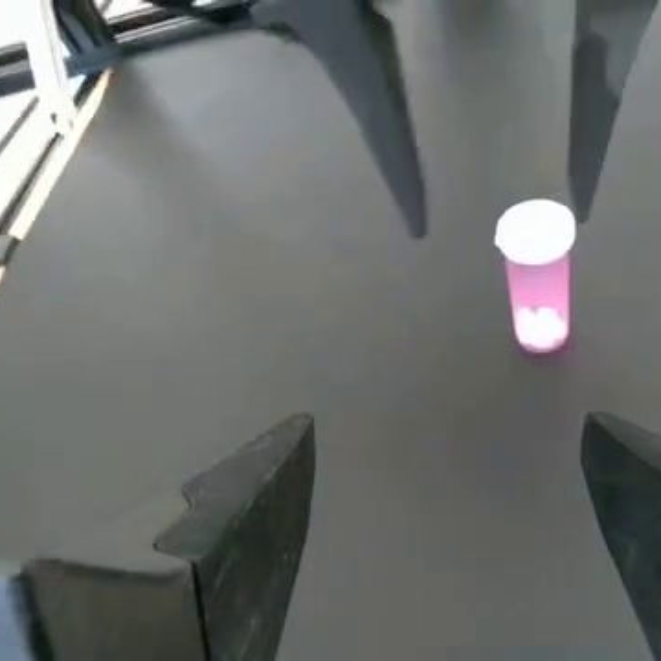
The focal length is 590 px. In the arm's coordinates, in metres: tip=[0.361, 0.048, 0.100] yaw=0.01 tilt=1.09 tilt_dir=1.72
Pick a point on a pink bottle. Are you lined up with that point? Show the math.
Pink bottle: at (537, 226)
Going straight down, the gripper lands at: (507, 606)
Offset right in the image ~ 0.029 m
Offset up in the image ~ 0.107 m
Image right, in the arm's axes = (cos(yaw), sin(yaw)) = (cos(0.01), sin(0.01)) = (1.000, 0.010)
Image up, in the arm's axes = (-sin(yaw), cos(yaw)) = (-0.010, 1.000)
Move = offset right * image right + offset up * image up = 0.029 * (1.000, 0.010) + 0.107 * (-0.010, 1.000) = (0.028, 0.107) m
Target = tip + move = (0.361, 0.048) + (0.028, 0.107) = (0.389, 0.155) m
Distance to move = sqrt(0.028**2 + 0.107**2) = 0.111 m
Lined up (within 0.02 m)? 0.111 >= 0.02, so no
